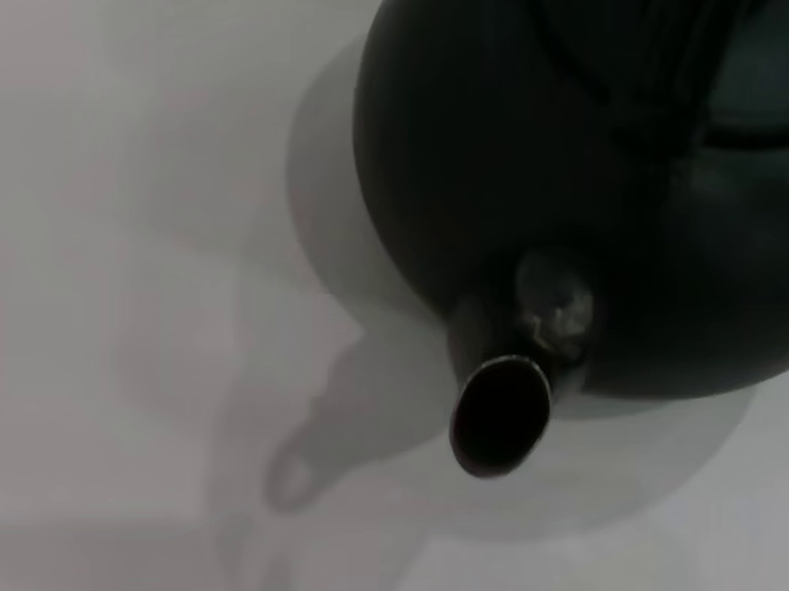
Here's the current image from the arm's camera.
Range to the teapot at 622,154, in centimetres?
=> Estimated at 18.8 centimetres.
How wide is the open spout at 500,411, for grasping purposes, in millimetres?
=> It's about 24 millimetres across.
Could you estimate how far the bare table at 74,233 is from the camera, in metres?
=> It's about 0.258 metres away.
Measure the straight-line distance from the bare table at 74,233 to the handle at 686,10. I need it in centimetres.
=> roughly 16.6 centimetres
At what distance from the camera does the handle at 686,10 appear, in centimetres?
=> About 15.9 centimetres from the camera.
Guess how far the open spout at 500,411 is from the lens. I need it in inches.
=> 6.2 inches or so.
